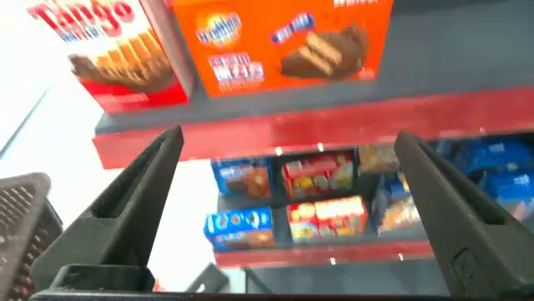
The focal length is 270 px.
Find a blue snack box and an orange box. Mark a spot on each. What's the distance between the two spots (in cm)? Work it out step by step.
Blue snack box: at (238, 230), depth ≈ 52.2 cm
Orange box: at (273, 44), depth ≈ 23.7 cm
Gap across the image ≈ 24.8 cm
Depth gap = 52.2 − 23.7 = 28.5 cm
Distance = √(gap across the image² + depth gap²) = √(24.8² + 28.5²) = 37.8 cm
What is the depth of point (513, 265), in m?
0.07
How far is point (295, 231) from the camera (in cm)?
54.2
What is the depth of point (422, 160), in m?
0.10
